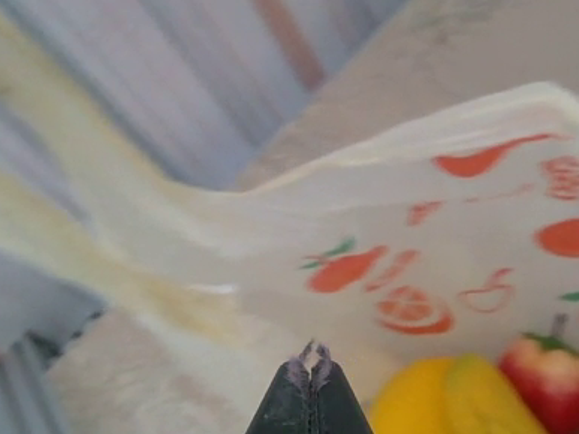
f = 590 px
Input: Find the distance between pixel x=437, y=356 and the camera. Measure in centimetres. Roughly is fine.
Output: 42 centimetres
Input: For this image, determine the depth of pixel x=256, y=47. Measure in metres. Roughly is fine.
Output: 0.72 metres
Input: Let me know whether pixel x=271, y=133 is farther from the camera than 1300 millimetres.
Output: No
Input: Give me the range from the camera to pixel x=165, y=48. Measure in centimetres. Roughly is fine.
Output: 65 centimetres
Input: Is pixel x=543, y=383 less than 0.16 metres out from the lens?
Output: No
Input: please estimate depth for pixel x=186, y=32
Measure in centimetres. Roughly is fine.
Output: 65 centimetres
